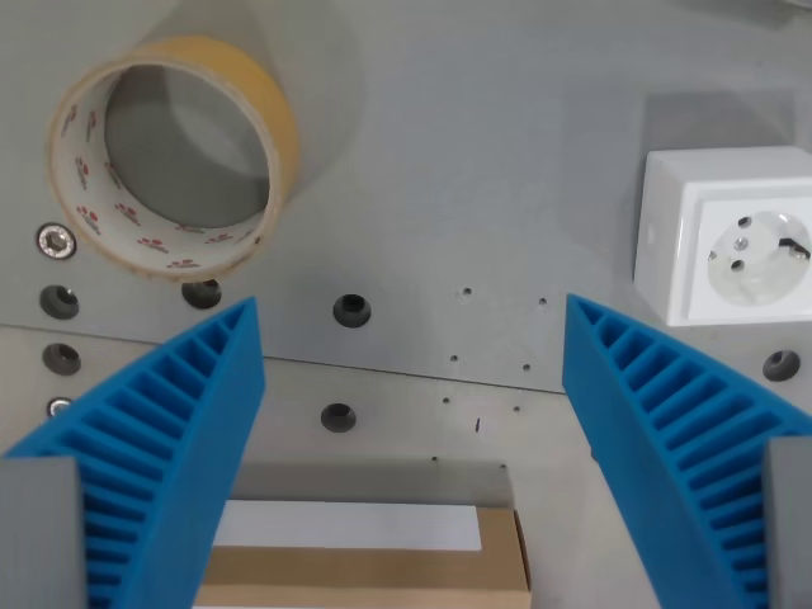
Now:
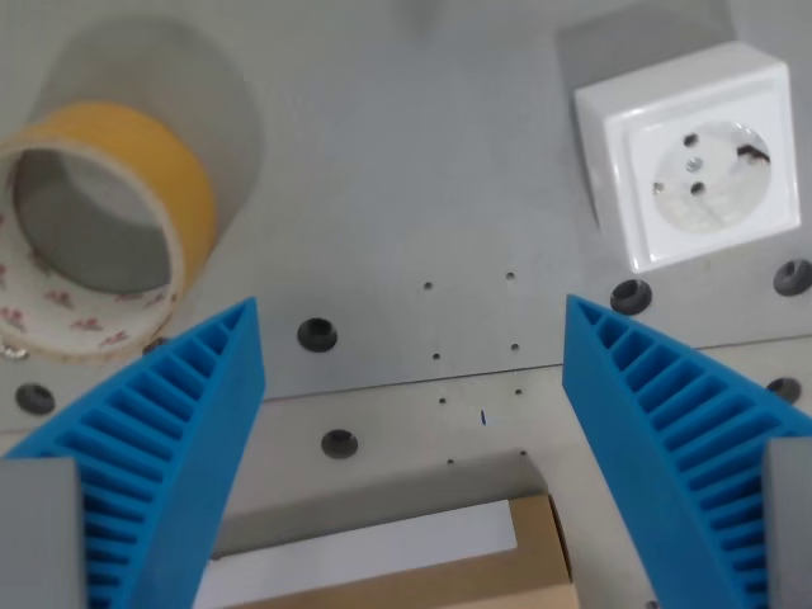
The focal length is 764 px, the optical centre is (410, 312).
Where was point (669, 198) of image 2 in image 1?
[715, 268]
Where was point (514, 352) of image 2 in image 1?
[525, 371]
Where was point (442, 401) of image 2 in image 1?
[445, 401]
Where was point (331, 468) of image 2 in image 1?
[325, 439]
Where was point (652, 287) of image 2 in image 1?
hidden
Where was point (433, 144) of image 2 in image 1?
[513, 164]
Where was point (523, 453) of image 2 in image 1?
[503, 466]
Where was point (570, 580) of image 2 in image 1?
[528, 589]
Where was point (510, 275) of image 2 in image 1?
[542, 301]
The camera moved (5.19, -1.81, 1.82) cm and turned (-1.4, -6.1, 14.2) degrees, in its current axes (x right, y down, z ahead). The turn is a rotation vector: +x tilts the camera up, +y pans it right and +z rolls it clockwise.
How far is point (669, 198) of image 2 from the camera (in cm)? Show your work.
Match in image 1: (715, 268)
Lens distortion: small
Corrected for the turn = (715, 268) rotated by (1.4, 6.1, -14.2) degrees = (790, 159)
Disparity in x = 790 - 669 = 121 px
Pixels from centre = 790 - 410 = 380 px
Depth = (focal length * move right - pixels from centre * move ahead) / disparity = (764 * 5.19 - 380 * 1.82) / 121 = (3965.16 - 691.6) / 121 = 3273.56 / 121 = 27.1 cm
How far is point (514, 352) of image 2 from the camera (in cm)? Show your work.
Match in image 1: (525, 371)
Lens distortion: small
Corrected for the turn = (525, 371) rotated by (1.4, 6.1, -14.2) degrees = (618, 313)
Disparity in x = 618 - 514 = 104 px
Pixels from centre = 618 - 410 = 208 px
Depth = (focal length * move right - pixels from centre * move ahead) / disparity = (764 * 5.19 - 208 * 1.82) / 104 = (3965.16 - 378.56) / 104 = 3586.6 / 104 = 34.5 cm
